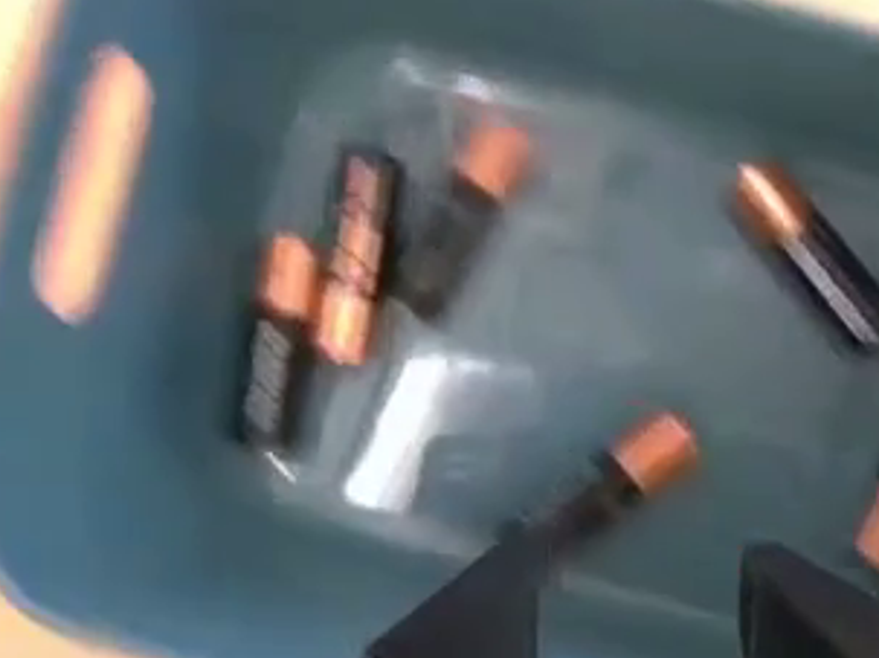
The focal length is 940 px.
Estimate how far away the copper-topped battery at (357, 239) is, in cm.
21.2
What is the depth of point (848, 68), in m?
0.19
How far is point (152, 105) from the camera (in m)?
0.17
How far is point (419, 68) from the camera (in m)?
0.22
